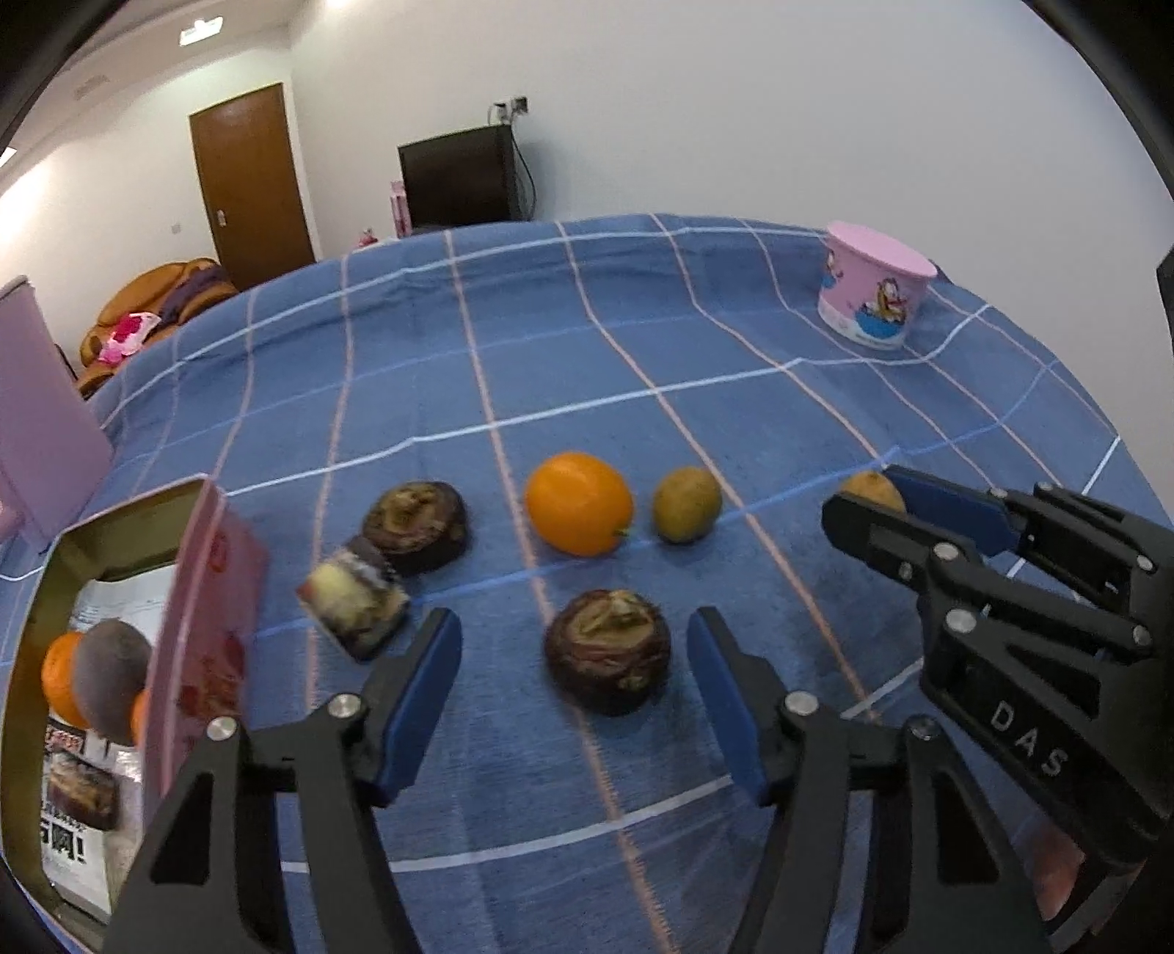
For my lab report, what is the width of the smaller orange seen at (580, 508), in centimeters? About 3.8 centimeters
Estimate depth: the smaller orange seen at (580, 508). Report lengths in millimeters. About 150 millimeters
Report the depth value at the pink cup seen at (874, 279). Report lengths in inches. About 9.9 inches
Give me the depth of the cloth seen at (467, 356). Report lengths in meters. About 0.275 meters
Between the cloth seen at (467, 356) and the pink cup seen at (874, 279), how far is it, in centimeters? About 30.5 centimeters
